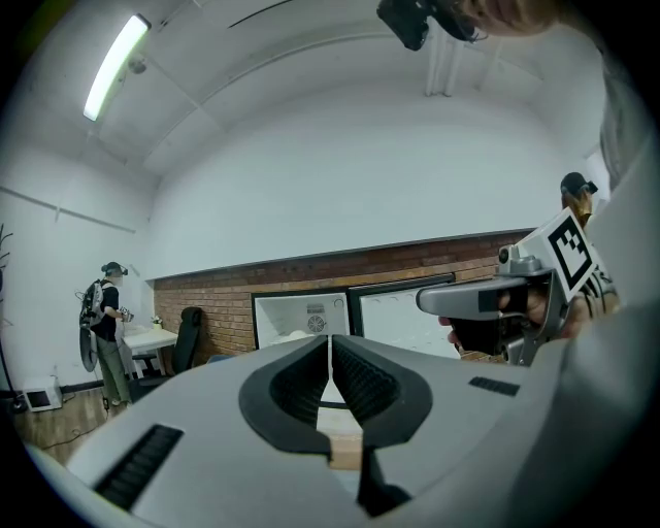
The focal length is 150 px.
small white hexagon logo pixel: Not visible.
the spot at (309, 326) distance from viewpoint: 72.9 cm.
